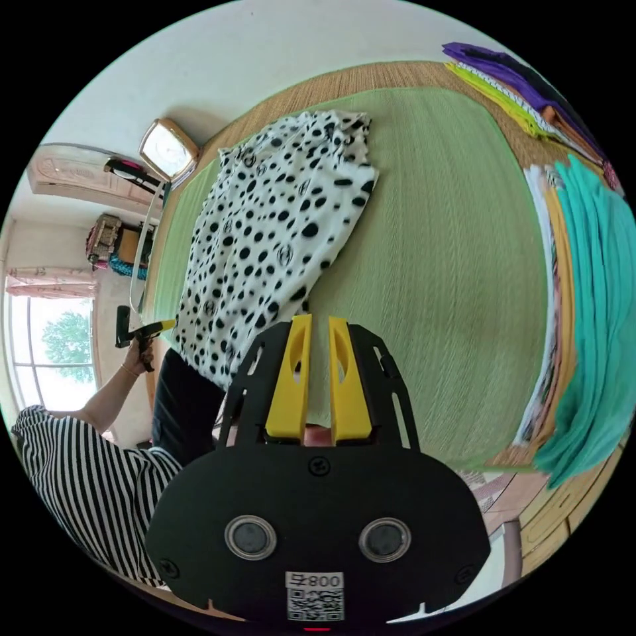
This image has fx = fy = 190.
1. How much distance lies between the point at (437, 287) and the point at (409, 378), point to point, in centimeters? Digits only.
10.1
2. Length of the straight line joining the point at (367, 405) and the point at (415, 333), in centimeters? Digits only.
14.3
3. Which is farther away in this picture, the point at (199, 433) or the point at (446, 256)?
point at (199, 433)
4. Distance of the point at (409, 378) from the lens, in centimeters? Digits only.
18.1
